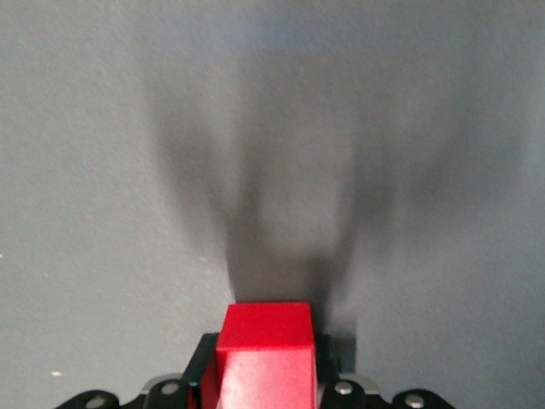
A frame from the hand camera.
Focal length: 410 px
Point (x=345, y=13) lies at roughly 5 in from the camera.
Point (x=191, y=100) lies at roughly 6 in from the camera.
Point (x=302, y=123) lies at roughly 6 in from the camera.
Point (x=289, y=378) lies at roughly 5 in from the camera.
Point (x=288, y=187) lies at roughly 6 in from the camera.
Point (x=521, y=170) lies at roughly 6 in from the camera.
